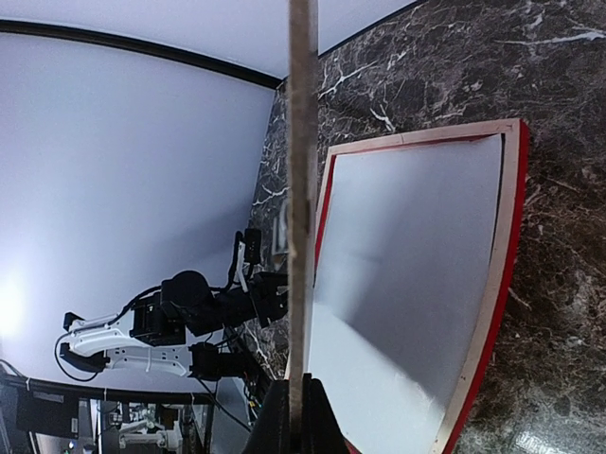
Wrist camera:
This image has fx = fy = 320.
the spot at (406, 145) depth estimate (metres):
0.390
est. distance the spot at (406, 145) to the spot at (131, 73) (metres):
0.757
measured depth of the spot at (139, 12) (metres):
0.578
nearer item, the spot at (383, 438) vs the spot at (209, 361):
spot at (383, 438)
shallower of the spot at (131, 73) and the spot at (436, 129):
spot at (436, 129)
